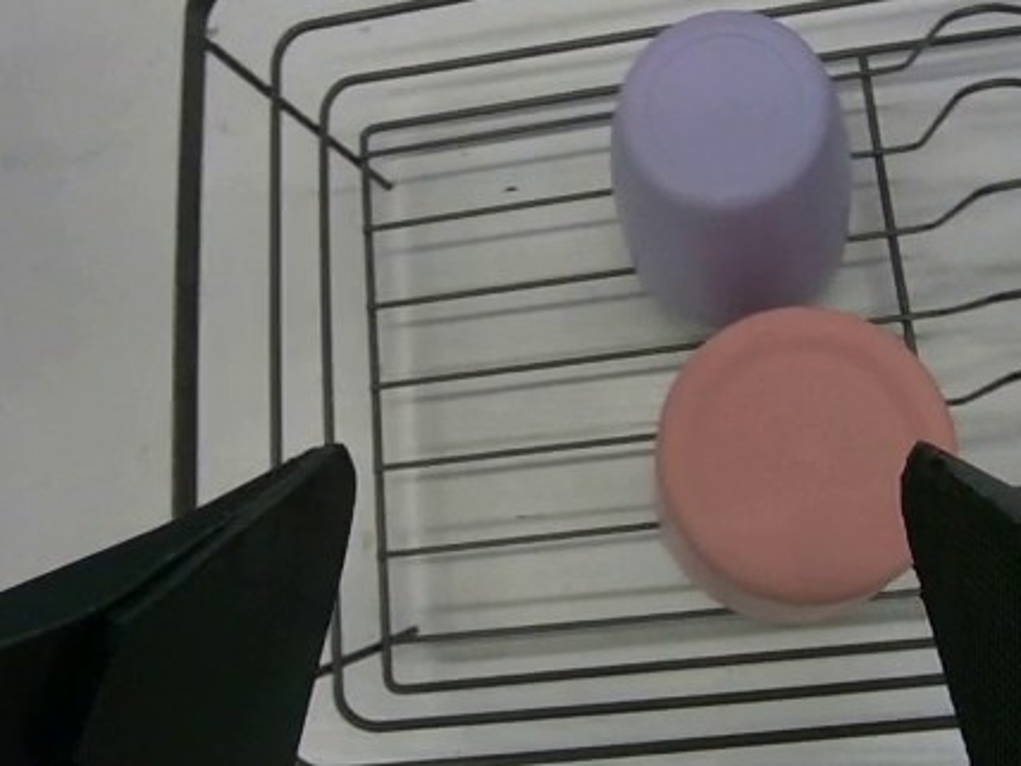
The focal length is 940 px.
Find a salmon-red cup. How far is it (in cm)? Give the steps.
Position in the image: (802, 456)
Opposite edges: (736, 605), (856, 317)
Size in pixels = √((856 - 736)² + (605 - 317)²) = 312 px
Actual size ≈ 6.4 cm
Depth = focal length · actual size / size in pixels = 940 · 6.4 / 312 = 19.3 cm
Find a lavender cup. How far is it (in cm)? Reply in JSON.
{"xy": [728, 158], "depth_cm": 22.6}
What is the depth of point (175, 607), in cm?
9.2
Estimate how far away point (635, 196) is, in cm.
24.2
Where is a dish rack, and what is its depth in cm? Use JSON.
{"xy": [192, 227], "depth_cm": 26.2}
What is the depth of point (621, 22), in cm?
38.0
